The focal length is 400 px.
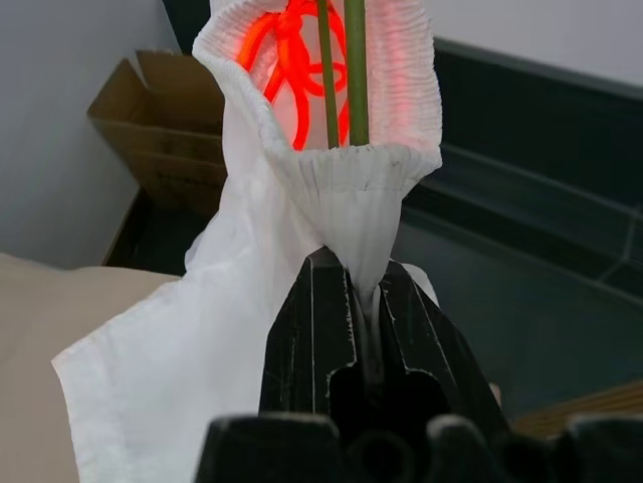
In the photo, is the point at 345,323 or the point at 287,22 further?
the point at 287,22

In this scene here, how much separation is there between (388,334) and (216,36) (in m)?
0.101

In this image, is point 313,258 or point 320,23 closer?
point 313,258

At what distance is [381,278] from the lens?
0.236 ft

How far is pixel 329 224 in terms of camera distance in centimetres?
7.3

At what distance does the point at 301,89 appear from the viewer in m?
0.137

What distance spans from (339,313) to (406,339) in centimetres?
1.1

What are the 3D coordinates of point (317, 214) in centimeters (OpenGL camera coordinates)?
(0.0, 0.5, -7.4)

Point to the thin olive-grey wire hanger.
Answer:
(329,86)

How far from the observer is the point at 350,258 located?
0.072m

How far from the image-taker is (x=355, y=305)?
7.0 cm

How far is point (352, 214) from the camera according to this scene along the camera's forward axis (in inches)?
2.78

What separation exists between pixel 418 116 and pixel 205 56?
0.063 m

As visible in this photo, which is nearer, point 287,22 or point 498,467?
point 498,467

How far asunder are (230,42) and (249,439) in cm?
11.0

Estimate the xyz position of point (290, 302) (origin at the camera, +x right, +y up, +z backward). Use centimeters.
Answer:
(-0.4, -1.1, -6.9)

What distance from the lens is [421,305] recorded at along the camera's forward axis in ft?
0.222

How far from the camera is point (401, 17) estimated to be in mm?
102
